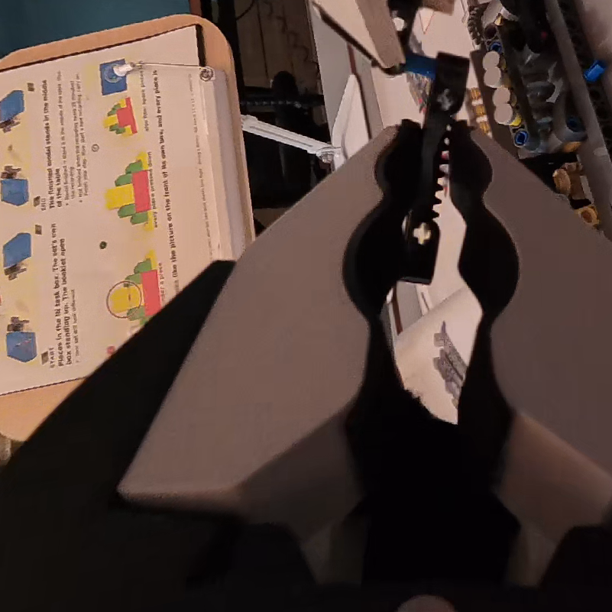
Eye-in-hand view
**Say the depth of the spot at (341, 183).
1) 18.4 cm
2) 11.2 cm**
2)

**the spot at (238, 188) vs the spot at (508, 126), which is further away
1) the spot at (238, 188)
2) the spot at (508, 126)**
1)

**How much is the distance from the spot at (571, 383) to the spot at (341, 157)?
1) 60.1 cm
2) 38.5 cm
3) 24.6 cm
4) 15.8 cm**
1)

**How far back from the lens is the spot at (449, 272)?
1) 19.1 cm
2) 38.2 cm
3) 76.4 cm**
2)

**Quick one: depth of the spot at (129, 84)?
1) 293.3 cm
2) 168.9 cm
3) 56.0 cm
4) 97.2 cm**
3)

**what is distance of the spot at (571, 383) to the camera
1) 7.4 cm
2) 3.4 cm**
1)

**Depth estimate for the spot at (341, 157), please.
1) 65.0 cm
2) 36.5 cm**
1)

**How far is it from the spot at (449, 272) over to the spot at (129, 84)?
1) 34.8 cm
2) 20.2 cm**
1)

